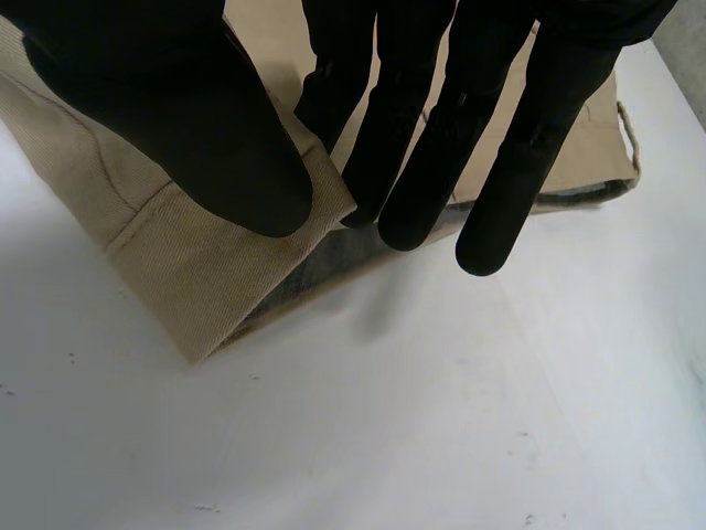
| which farther the spot at pixel (354, 281) vs the spot at pixel (338, 448) | The spot at pixel (354, 281) |
| the spot at pixel (274, 300) range from camera | 6.1 inches |
| true distance the spot at pixel (549, 145) to the spot at pixel (190, 394) | 4.9 inches |
| viewer distance to the spot at pixel (673, 163) | 17.4 inches |
| Distance (the spot at pixel (354, 281), the spot at pixel (673, 163)) | 17.2 inches |
| distance from camera to the spot at pixel (363, 205) | 5.3 inches |
| the spot at pixel (190, 394) z distance from camera | 5.1 inches |
